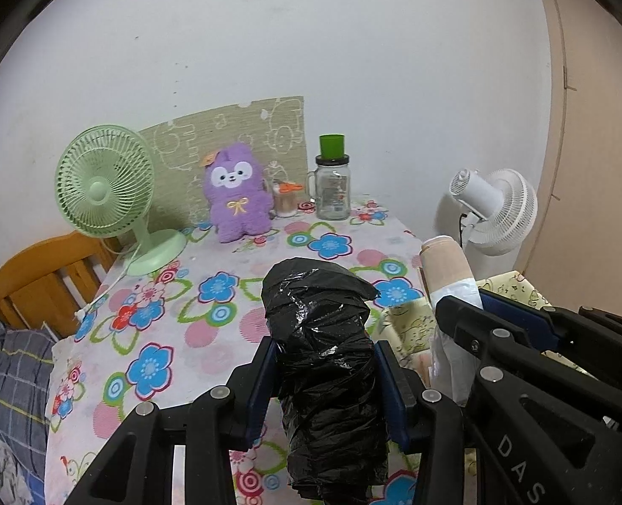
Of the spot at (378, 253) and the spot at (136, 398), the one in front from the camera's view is the spot at (136, 398).
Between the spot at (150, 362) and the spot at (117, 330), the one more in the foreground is the spot at (150, 362).
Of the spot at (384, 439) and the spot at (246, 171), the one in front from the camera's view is the spot at (384, 439).
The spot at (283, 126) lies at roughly 589 mm from the camera.
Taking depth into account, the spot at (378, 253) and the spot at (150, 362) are 420 mm apart.
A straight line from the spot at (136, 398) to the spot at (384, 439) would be 326 mm long.
